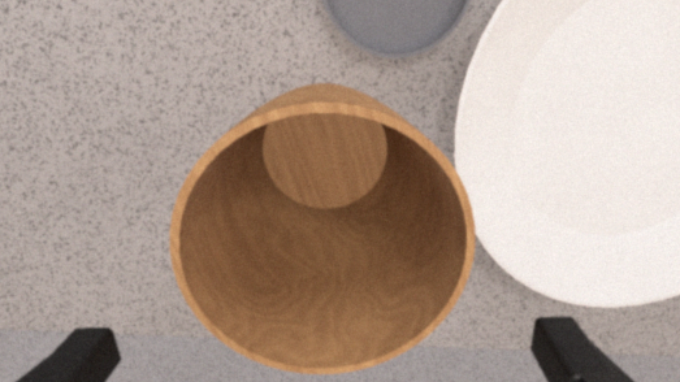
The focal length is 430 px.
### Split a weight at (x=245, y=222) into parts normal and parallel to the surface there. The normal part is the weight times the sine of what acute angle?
4°

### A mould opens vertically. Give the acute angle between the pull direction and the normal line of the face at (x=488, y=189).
30°

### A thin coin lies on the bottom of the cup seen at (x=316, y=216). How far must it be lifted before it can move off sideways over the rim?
12.5 centimetres

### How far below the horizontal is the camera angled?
70°

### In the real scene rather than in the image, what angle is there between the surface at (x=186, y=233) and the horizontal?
89°

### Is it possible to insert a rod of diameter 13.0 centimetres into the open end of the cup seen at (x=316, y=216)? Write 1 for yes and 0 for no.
0

